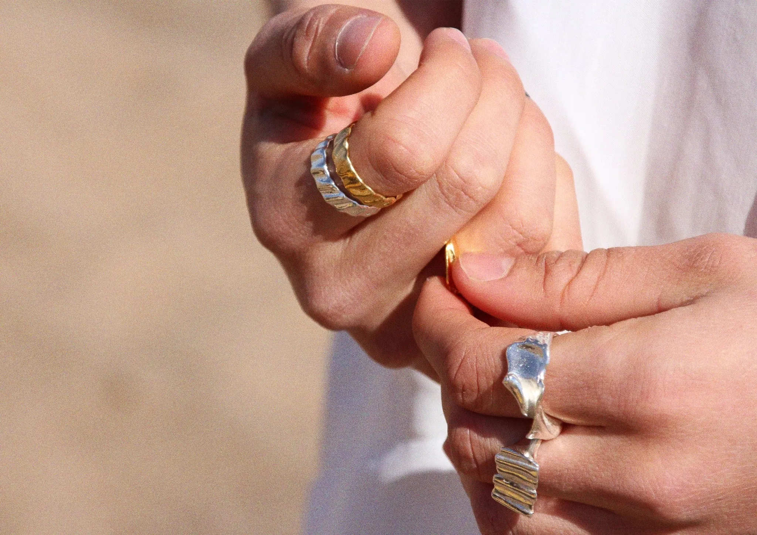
what depth is the gold ring at (353, 175) at
No need to be exact. Answer in a sentence. The gold ring at (353, 175) sits 25 cm from the camera.
